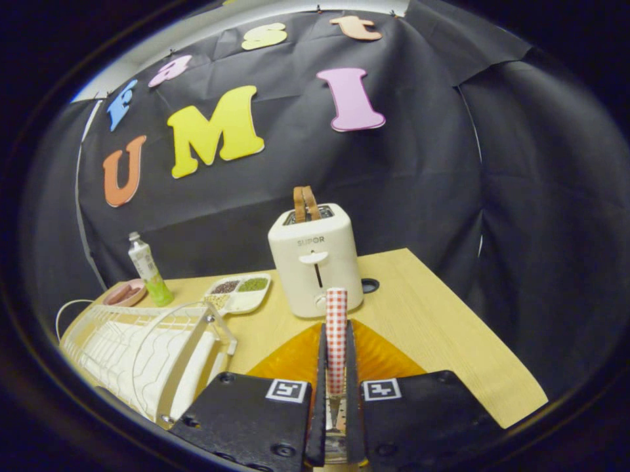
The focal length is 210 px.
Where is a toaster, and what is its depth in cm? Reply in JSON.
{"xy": [313, 244], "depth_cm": 27.0}
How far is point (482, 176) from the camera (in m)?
0.576
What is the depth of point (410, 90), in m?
0.479
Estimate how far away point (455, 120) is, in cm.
51.1
